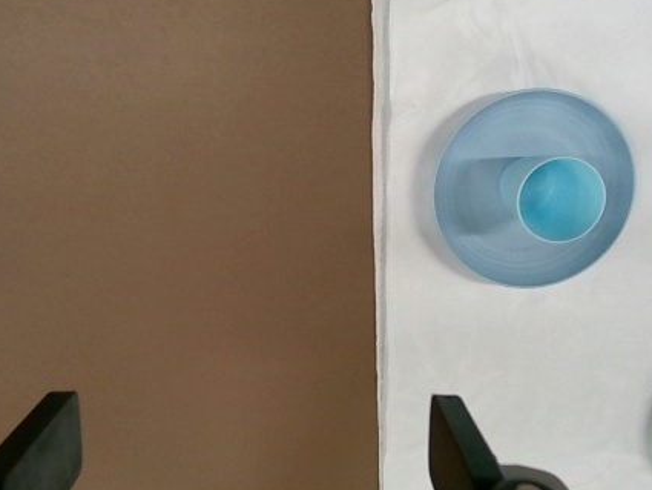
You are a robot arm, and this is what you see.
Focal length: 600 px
The z-distance from the camera to the surface at (362, 315) is 25 inches.
The estimated depth of the surface at (31, 218) from the camera is 24 inches.
The surface at (151, 387) and the surface at (269, 358) are 5 inches apart.
The surface at (151, 387) appears at a camera distance of 26 inches.
